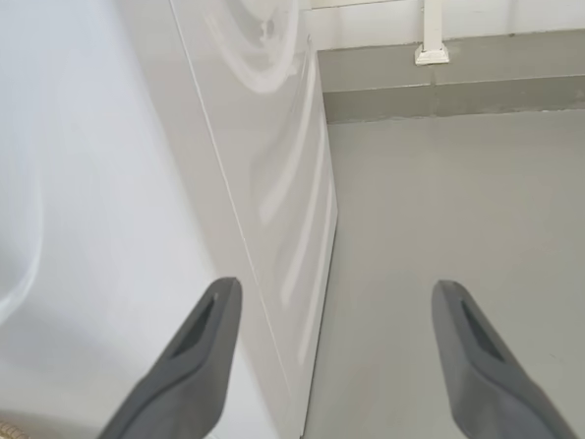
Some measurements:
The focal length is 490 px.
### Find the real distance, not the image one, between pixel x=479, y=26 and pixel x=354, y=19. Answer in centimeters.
28.2 centimeters

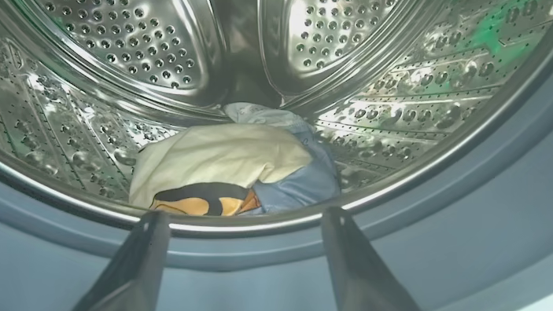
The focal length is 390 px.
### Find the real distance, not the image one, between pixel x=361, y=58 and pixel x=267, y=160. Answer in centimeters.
18.1 centimeters

